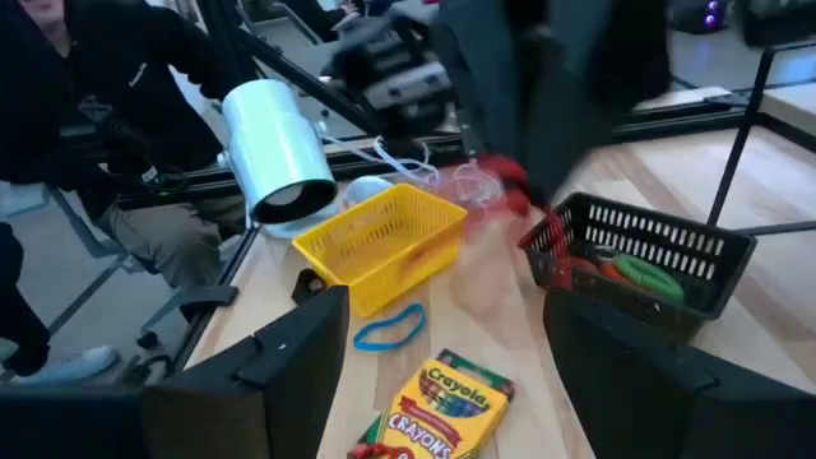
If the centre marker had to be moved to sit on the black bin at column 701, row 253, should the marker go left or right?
right
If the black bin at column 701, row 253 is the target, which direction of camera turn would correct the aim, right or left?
right
